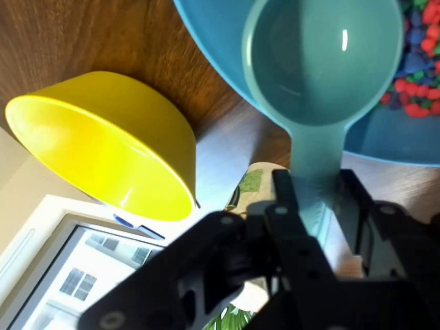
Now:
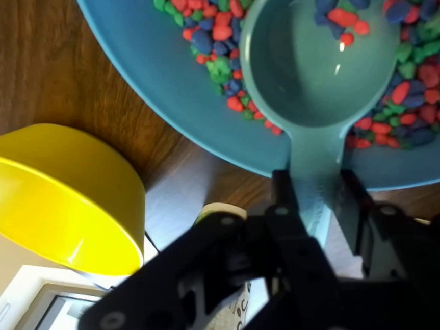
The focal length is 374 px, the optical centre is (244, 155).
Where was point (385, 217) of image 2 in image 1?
on the gripper
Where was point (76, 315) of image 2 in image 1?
[94, 246]
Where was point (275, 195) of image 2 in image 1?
on the gripper
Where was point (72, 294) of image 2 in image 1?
[91, 225]
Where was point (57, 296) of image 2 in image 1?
[78, 226]
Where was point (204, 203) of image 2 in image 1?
[250, 161]
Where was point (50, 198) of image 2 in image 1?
[100, 142]
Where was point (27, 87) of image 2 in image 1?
[92, 35]
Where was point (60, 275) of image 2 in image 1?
[83, 208]
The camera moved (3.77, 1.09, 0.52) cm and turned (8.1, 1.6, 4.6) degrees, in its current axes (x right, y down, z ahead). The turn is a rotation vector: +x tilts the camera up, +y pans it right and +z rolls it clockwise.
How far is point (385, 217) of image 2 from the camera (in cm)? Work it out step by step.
In image 1: it moves with the camera, so can't triangulate
Depth ≈ 12.3 cm
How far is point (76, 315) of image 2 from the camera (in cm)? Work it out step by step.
In image 1: (94, 246)
Lens distortion: small
With the camera's turn undone = (94, 246) rotated by (-8.1, -1.6, -4.6) degrees = (85, 319)
Disparity in x = 85 - 76 = 9 px, too small to triangulate
Depth ≈ 161.5 cm
